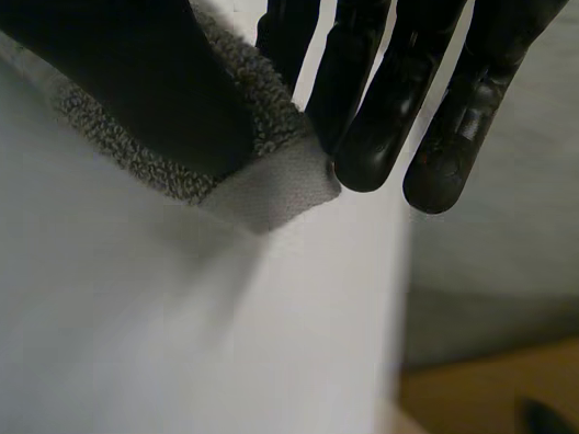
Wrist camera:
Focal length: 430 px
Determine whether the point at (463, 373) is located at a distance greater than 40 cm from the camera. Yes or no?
yes
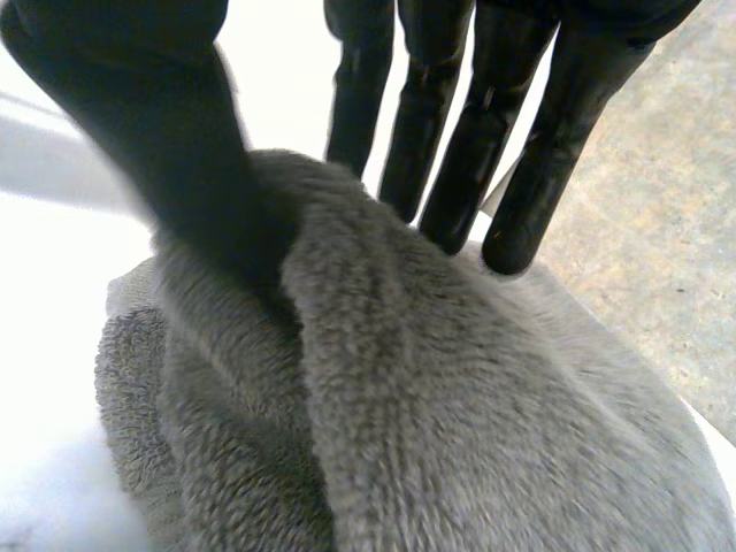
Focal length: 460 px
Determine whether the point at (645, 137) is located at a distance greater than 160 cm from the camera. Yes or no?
no
